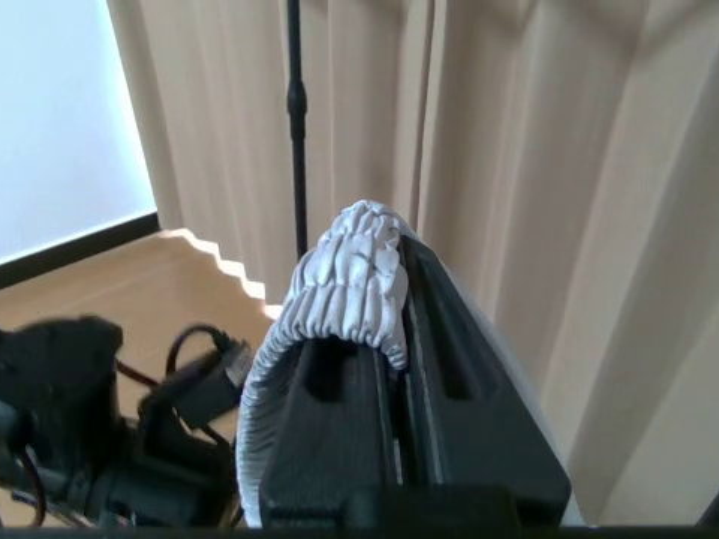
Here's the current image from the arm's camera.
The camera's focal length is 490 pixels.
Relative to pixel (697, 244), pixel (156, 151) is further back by 0.83 m.
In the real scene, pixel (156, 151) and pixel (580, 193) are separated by 1.25 m, point to point.
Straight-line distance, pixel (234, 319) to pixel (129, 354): 0.32 m.
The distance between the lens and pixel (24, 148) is 1.60 m.
